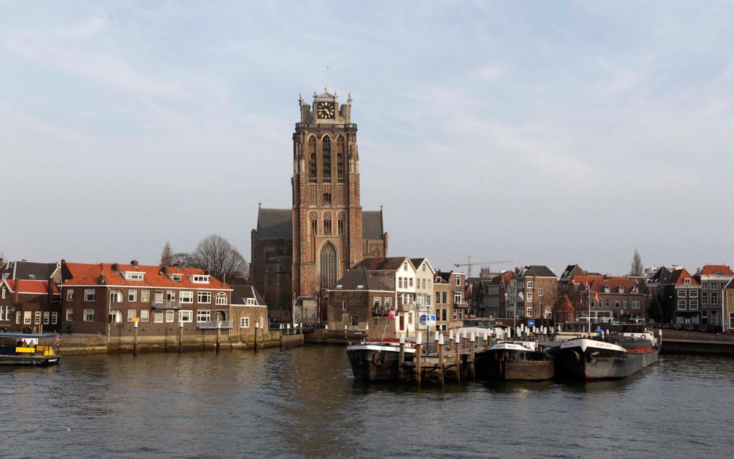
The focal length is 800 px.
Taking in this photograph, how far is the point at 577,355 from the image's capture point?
58.6m

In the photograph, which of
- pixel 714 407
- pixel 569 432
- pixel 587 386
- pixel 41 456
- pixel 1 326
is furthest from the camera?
pixel 1 326

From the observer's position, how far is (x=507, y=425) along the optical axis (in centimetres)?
4053

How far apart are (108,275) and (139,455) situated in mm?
49941

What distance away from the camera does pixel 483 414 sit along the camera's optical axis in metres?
43.5

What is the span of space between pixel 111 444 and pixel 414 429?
46.0 feet

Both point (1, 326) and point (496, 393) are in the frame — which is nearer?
point (496, 393)

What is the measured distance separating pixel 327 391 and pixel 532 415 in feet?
46.3

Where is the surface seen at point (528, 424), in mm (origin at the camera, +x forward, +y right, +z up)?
(40875, 8214, -9897)

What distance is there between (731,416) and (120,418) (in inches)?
1297

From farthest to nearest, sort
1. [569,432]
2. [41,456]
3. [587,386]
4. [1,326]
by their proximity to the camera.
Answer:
[1,326] > [587,386] > [569,432] > [41,456]

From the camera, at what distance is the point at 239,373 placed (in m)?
61.0

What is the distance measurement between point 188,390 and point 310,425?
13836mm

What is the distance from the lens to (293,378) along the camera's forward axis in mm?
59125

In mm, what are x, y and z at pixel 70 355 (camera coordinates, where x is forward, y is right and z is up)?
(71812, -26452, -11217)

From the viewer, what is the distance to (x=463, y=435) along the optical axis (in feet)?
124

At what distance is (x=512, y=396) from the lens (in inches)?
1984

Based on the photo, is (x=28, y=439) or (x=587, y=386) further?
(x=587, y=386)

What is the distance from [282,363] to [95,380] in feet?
65.5

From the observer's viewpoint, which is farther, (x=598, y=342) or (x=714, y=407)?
(x=598, y=342)

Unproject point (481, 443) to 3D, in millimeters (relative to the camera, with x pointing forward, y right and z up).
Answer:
(36344, 5189, -9678)

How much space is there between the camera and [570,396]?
5094 centimetres

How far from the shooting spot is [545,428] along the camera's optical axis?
40.0 meters
